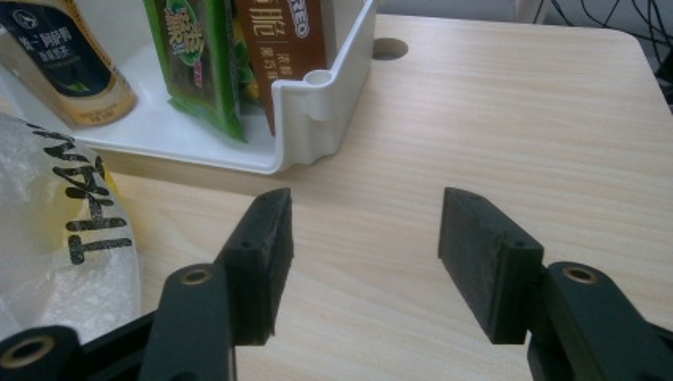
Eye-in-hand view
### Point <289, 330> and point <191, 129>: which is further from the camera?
Point <191, 129>

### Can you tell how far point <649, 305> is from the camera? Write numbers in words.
Eighteen centimetres

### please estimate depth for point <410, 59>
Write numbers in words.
Thirty-six centimetres

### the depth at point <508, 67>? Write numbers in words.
Thirty-four centimetres

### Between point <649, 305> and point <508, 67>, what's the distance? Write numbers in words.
Twenty-four centimetres

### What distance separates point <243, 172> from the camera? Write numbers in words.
Twenty-seven centimetres

